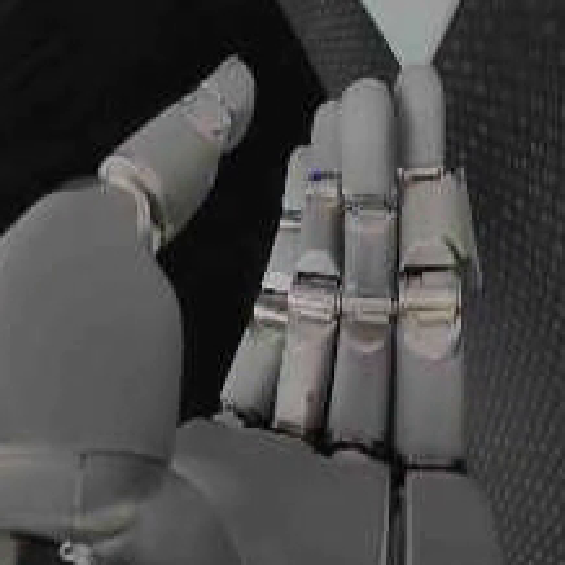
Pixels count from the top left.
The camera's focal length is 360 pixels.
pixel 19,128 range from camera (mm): 843
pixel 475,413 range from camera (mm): 242
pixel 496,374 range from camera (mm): 210
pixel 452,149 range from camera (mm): 194
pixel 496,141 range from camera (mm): 158
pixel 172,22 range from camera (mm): 966
